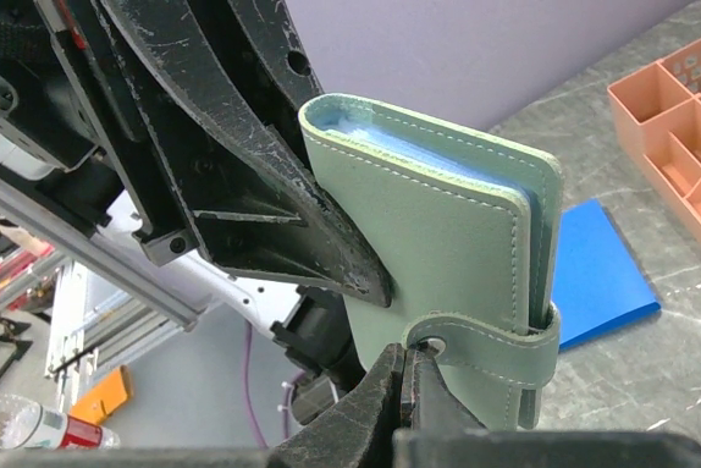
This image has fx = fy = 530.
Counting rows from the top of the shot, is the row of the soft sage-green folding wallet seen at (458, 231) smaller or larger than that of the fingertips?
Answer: The row number is smaller for the soft sage-green folding wallet seen at (458, 231).
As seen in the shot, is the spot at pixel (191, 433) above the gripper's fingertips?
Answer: No.
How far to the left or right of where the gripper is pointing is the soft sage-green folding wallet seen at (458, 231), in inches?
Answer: It comes to 0.5 in right.
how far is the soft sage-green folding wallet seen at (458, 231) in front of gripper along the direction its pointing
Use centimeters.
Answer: Something like 1.2 cm.
